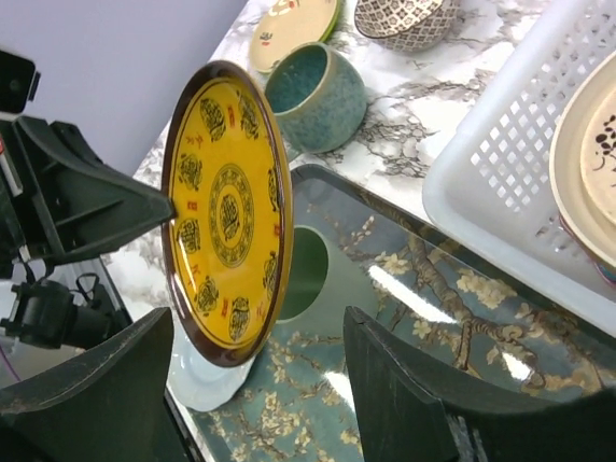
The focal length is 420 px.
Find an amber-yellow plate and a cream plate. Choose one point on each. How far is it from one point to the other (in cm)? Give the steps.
Amber-yellow plate: at (226, 239), depth ≈ 23.4 cm
Cream plate: at (588, 223), depth ≈ 25.2 cm
Difference in the image plane ≈ 21.6 cm
Depth difference = 25.2 − 23.4 = 1.8 cm
Distance = √(difference in the image plane² + depth difference²) = √(21.6² + 1.8²) = 21.7 cm
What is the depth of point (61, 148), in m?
0.284
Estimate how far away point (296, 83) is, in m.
0.495
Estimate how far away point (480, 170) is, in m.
0.289
